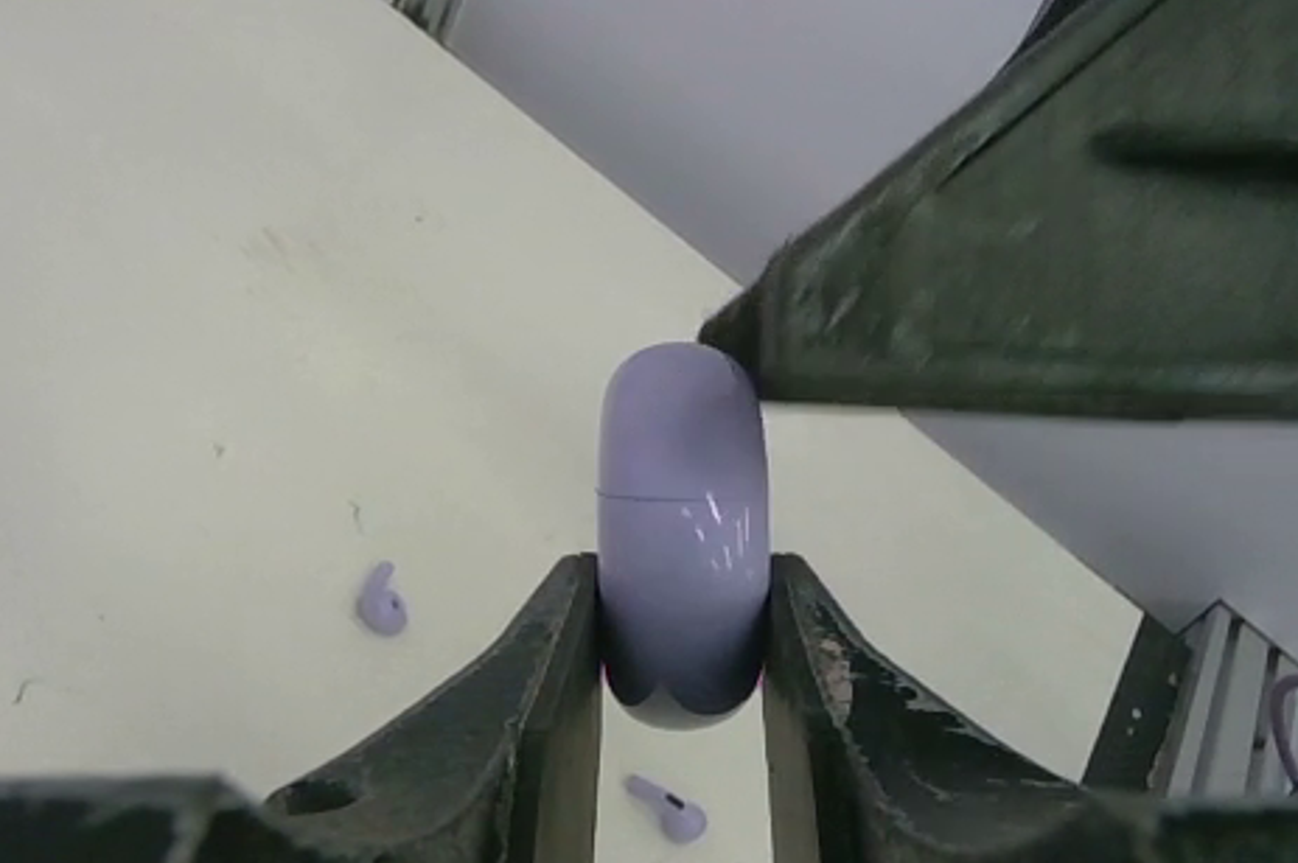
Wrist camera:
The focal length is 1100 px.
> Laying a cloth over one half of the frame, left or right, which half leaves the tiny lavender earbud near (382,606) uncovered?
Right
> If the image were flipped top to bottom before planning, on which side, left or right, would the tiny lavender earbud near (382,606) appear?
Left
